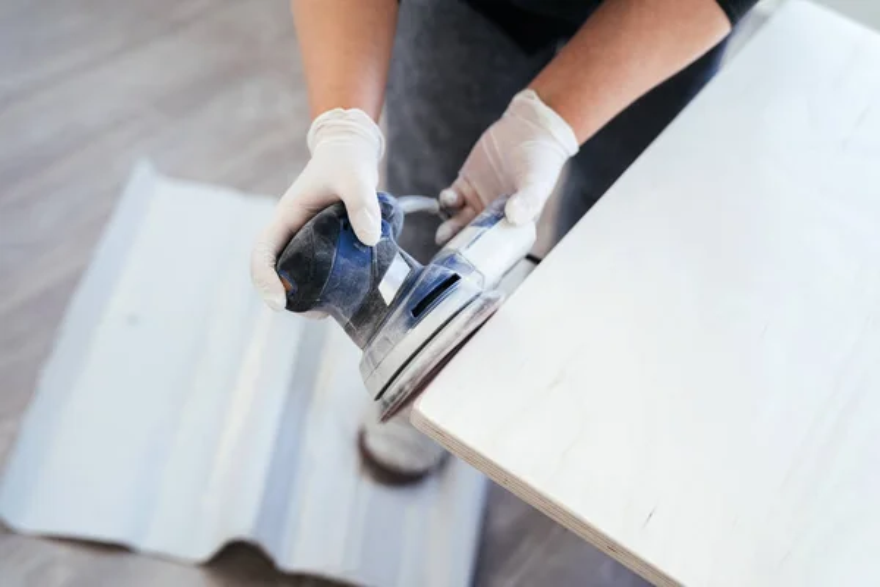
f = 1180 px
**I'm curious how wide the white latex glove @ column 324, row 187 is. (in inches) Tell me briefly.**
Something like 3.3 inches.

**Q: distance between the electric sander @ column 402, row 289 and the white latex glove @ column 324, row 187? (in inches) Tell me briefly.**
Looks like 5.0 inches.

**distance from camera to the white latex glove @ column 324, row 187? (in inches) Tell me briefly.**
Somewhere near 40.5 inches.

